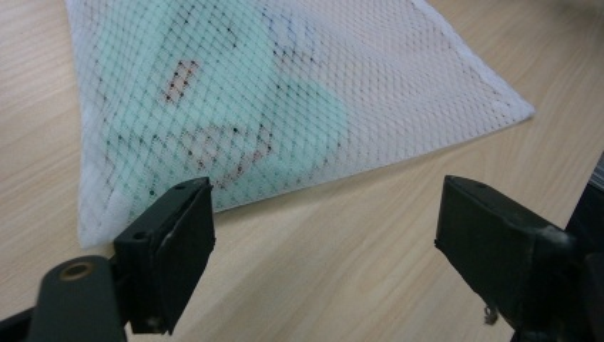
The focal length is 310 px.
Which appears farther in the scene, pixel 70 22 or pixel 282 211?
pixel 70 22

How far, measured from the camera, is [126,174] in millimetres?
153

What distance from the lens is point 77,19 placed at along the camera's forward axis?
206 mm

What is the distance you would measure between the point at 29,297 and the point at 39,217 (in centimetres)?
3.7

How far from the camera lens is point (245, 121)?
17.7cm

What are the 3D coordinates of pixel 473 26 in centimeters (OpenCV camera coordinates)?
(15.9, -13.3, 28.1)

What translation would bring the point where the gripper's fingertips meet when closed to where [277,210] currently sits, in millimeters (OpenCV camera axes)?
(-23, 15, 53)

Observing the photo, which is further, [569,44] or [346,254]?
[569,44]

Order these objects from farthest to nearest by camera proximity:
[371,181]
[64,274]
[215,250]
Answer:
[371,181], [215,250], [64,274]

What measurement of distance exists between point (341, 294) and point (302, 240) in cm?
3.2

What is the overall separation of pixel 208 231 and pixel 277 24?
0.182 metres

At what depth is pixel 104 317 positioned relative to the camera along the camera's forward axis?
50 millimetres

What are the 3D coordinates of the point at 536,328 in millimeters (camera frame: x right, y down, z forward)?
(50, 34, 65)

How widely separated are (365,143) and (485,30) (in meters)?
0.191

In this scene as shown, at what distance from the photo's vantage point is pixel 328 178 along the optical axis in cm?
17.8

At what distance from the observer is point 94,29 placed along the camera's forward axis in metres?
0.199

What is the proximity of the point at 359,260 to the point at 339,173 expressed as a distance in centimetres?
5.1

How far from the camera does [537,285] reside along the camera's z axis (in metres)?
0.063

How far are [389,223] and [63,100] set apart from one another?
204mm

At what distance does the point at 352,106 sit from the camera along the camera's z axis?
208 millimetres

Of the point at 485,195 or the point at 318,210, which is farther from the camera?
the point at 318,210

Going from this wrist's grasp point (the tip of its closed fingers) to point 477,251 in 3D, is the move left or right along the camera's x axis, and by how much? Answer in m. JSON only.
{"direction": "right", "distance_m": 0.035}

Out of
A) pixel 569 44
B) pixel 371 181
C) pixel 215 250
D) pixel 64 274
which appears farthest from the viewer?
pixel 569 44

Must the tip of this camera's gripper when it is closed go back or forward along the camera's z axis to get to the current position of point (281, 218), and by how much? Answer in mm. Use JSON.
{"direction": "forward", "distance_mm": 50}

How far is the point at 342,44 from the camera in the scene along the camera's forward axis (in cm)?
23.8

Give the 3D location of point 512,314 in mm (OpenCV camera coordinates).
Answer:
(47, 32, 67)

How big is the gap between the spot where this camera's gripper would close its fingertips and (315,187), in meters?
0.064
